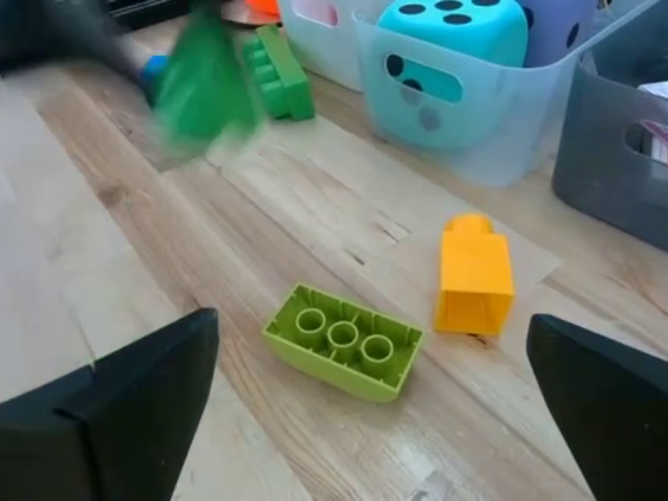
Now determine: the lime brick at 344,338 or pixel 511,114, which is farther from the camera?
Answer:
pixel 511,114
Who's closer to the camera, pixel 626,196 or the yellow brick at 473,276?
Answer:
yellow brick at 473,276
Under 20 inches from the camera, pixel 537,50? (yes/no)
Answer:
Yes
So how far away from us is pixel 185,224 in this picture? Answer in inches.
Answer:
11
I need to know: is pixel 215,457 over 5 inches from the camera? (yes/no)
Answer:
Yes
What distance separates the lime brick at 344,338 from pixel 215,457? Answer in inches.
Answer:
3
